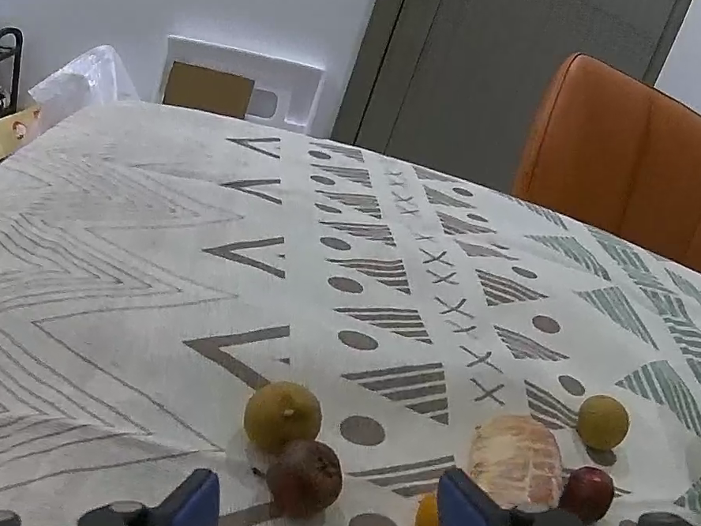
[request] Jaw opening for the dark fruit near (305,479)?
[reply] 2.4 cm
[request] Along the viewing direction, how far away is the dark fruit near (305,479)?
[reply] 18.4 cm
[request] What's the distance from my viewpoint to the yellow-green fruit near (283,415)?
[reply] 19.9 cm
